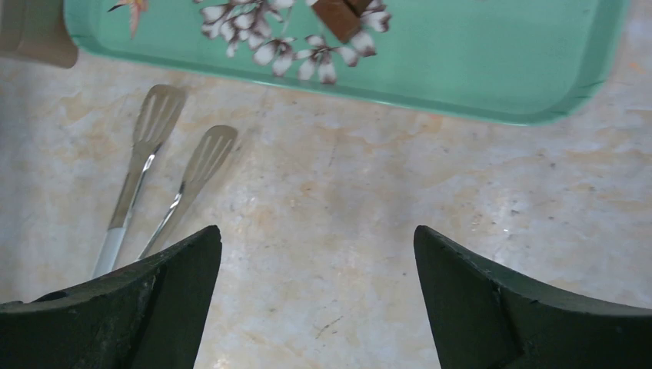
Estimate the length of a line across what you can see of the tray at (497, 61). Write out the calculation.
Physical size ≈ 35.8 cm
Edges: (143, 62), (611, 62)
Size in the image = 611 - 143 = 468 px
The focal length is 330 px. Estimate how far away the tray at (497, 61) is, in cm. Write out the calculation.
Distance from the camera = focal length * physical size / size in the image = 330 * 35.8 / 468 = 25.2 cm
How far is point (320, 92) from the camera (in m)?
0.260
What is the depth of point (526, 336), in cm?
6.8
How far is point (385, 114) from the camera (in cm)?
26.1
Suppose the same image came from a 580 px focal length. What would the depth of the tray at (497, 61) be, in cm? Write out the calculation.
Distance from the camera = focal length * physical size / size in the image = 580 * 35.8 / 468 = 44.4 cm
